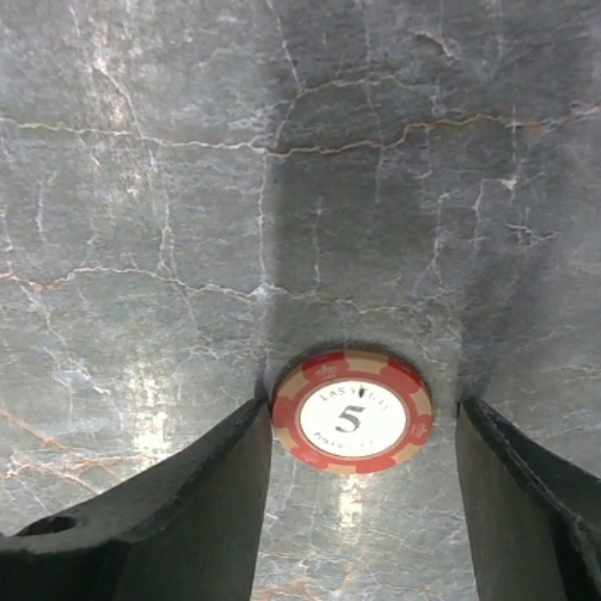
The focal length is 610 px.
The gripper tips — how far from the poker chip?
0.005 m
